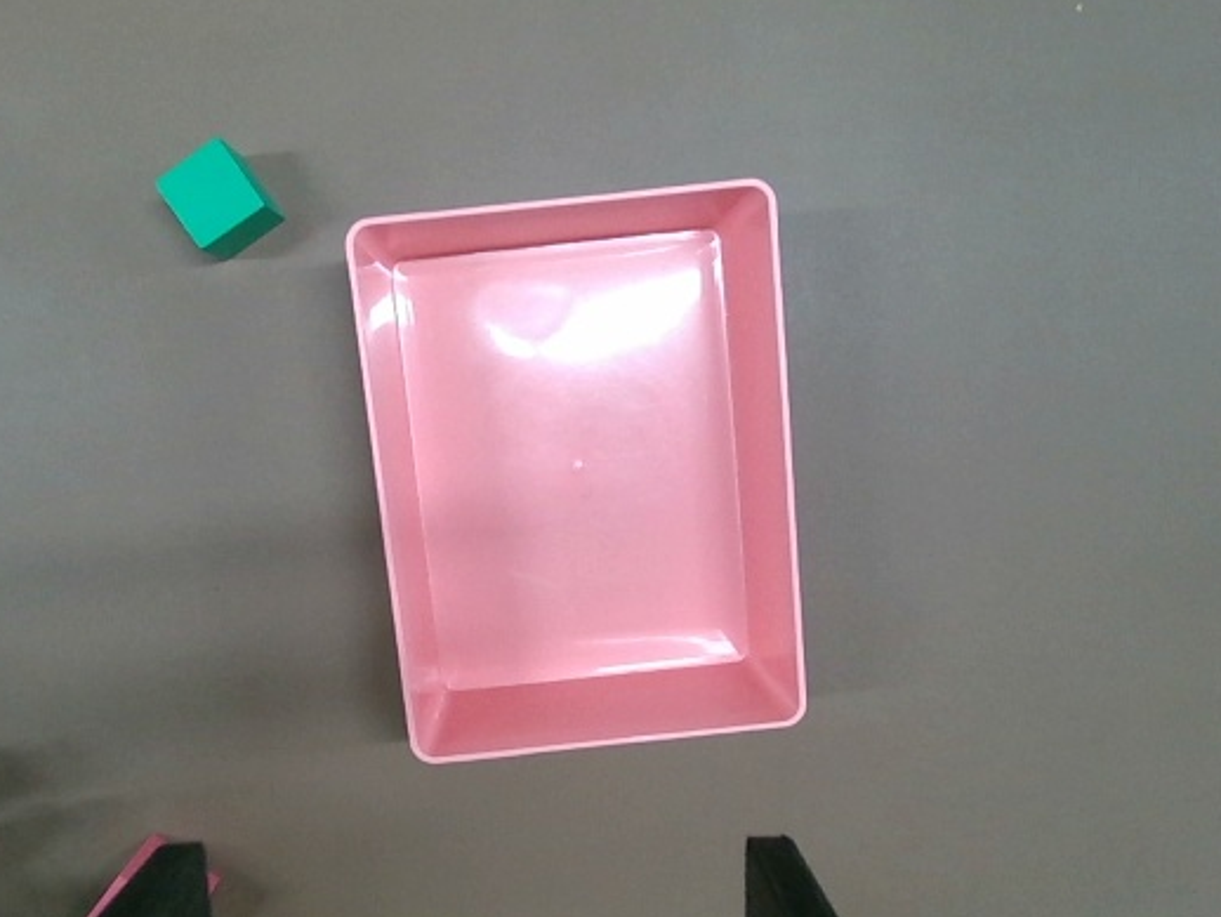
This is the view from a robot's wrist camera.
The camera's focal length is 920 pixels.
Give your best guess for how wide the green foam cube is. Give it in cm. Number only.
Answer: 5.3
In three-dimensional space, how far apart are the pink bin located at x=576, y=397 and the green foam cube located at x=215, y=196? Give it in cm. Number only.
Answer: 25.6
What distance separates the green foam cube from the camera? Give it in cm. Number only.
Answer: 54.7
